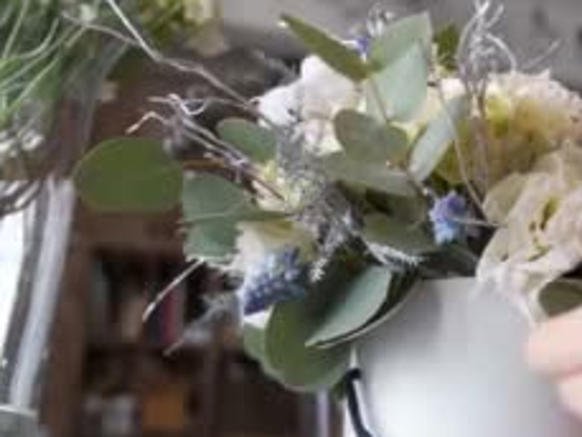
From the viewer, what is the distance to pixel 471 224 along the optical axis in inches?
19.9

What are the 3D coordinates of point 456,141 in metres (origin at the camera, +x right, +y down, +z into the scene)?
(0.08, -0.04, 0.50)

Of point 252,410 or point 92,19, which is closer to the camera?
point 92,19

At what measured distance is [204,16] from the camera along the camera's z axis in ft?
2.26

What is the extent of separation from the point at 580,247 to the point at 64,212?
320 mm

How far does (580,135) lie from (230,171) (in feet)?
0.60

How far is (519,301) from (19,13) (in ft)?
1.03

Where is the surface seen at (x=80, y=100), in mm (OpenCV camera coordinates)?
(-119, -67, 652)

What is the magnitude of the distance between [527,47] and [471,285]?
0.67ft

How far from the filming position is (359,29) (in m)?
0.61

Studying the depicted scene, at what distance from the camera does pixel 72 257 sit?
76cm

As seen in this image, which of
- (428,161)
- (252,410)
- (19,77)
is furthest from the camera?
(252,410)

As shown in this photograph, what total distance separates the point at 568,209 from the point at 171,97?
0.21 meters

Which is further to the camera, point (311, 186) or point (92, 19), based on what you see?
point (92, 19)

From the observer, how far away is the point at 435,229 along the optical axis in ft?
1.66

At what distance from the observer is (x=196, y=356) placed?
3.74 meters

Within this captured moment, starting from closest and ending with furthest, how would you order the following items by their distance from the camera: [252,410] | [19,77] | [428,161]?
1. [428,161]
2. [19,77]
3. [252,410]

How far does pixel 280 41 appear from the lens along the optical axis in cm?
68

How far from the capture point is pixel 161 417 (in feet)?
11.9

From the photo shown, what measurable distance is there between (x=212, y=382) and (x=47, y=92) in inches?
121

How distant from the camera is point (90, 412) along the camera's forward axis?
3.60 m

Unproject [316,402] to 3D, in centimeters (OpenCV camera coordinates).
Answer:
(2, 14, 82)

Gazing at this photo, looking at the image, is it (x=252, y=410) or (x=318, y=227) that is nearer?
(x=318, y=227)
